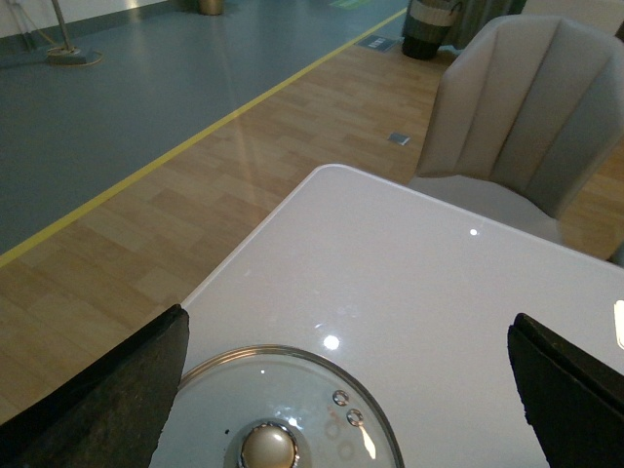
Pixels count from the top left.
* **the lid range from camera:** 37.6cm
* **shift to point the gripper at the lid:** left: 5.9cm, then down: 25.9cm
